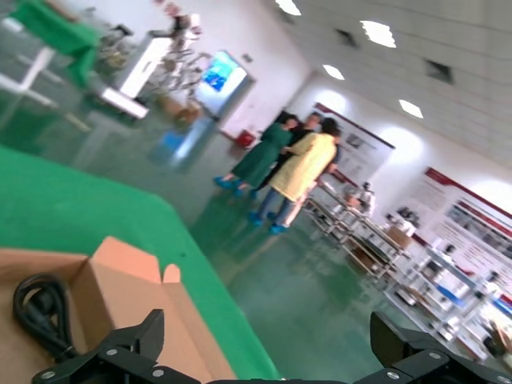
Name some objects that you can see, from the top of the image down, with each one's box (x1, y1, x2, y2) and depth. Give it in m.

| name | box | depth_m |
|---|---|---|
| white humanoid robot | [164, 3, 202, 90] | 4.255 |
| ceiling light | [361, 21, 396, 48] | 4.260 |
| blue display screen | [203, 52, 238, 92] | 6.004 |
| ceiling light | [323, 65, 344, 80] | 6.343 |
| brown cardboard box | [157, 95, 202, 124] | 5.849 |
| ceiling light | [399, 100, 423, 118] | 5.410 |
| red wall poster | [312, 103, 395, 186] | 5.973 |
| red box | [235, 130, 256, 148] | 6.508 |
| red wall poster | [396, 168, 512, 294] | 4.549 |
| brown cardboard box | [386, 226, 412, 250] | 4.510 |
| brown cardboard box | [0, 238, 235, 384] | 0.469 |
| brown cardboard box | [354, 247, 376, 270] | 4.869 |
| black coiled cable | [13, 274, 78, 363] | 0.366 |

